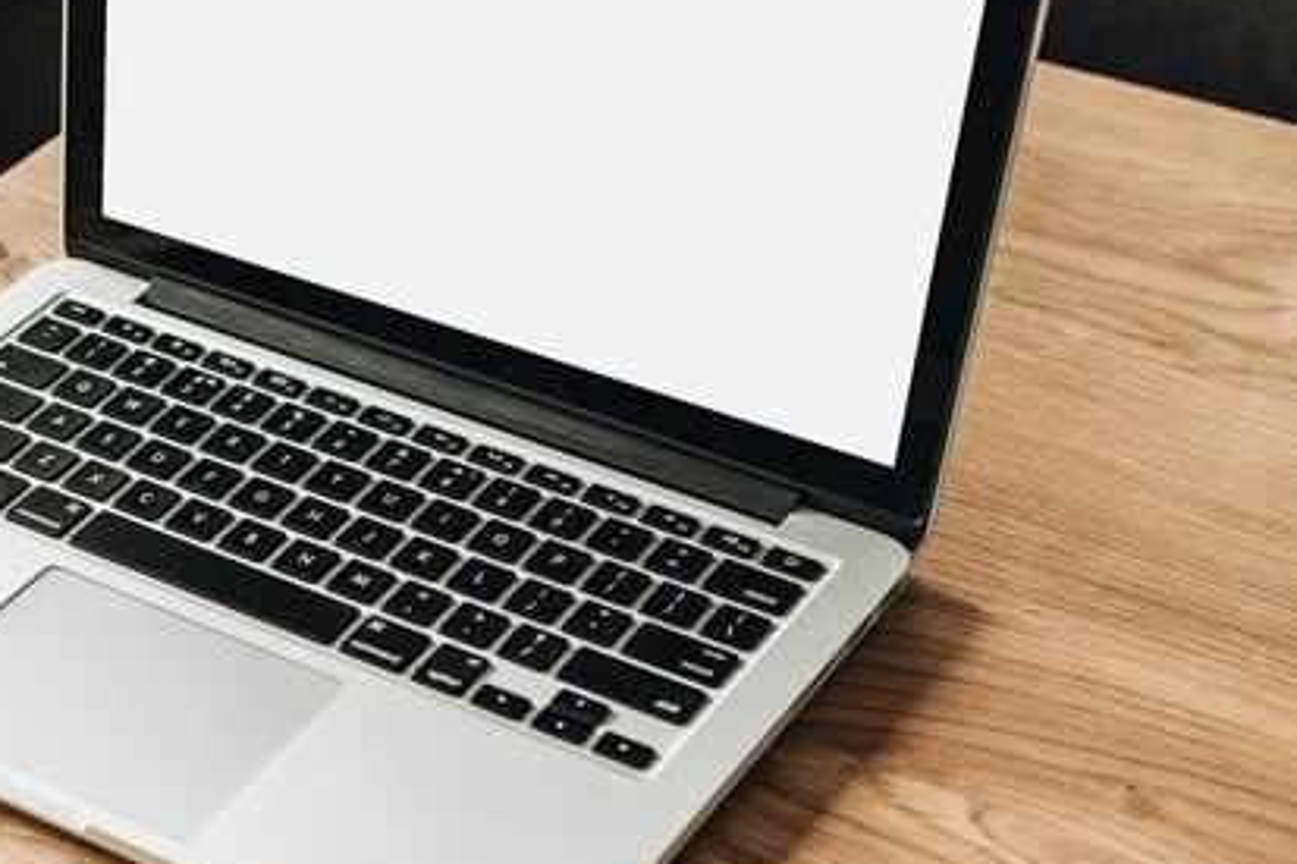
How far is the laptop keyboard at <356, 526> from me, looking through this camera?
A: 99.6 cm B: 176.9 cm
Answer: A: 99.6 cm
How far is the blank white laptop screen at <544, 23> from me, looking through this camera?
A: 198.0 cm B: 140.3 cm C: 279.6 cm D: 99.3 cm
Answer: D: 99.3 cm
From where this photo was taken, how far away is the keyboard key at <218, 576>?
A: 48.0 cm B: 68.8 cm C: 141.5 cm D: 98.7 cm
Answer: D: 98.7 cm
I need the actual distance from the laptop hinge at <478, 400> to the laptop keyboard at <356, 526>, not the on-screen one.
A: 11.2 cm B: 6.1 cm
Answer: B: 6.1 cm
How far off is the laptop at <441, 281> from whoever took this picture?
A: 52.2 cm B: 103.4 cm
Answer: B: 103.4 cm
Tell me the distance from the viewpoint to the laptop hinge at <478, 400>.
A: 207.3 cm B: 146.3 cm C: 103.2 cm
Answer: C: 103.2 cm
